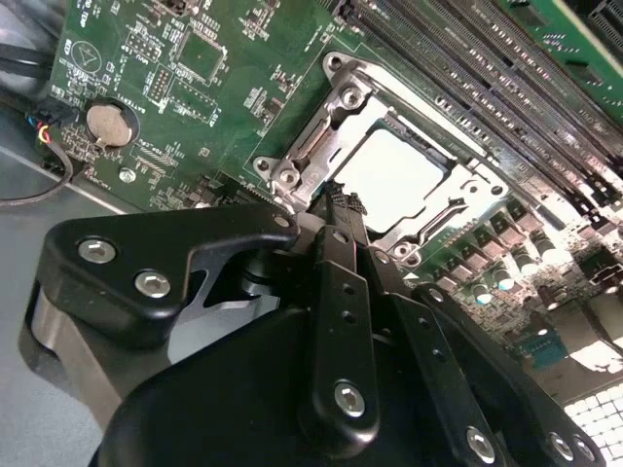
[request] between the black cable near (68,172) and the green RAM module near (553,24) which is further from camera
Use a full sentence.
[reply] For the black cable near (68,172) versus the green RAM module near (553,24), the deeper object is the black cable.
